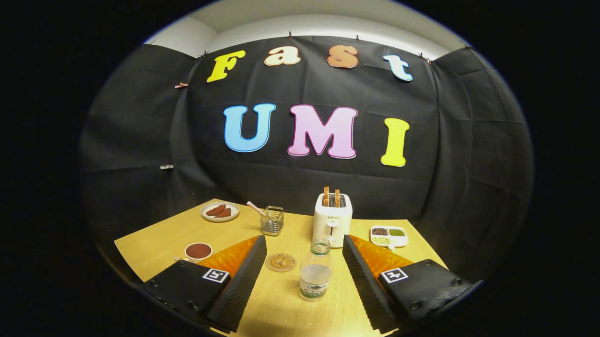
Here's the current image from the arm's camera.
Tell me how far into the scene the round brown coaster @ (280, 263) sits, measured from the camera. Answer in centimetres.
38.5
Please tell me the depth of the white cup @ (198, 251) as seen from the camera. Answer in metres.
0.299
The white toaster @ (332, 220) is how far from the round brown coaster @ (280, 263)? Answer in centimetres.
22.2
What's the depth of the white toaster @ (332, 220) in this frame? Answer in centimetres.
45.3
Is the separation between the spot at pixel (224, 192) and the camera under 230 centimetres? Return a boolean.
True
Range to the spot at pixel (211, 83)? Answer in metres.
0.839
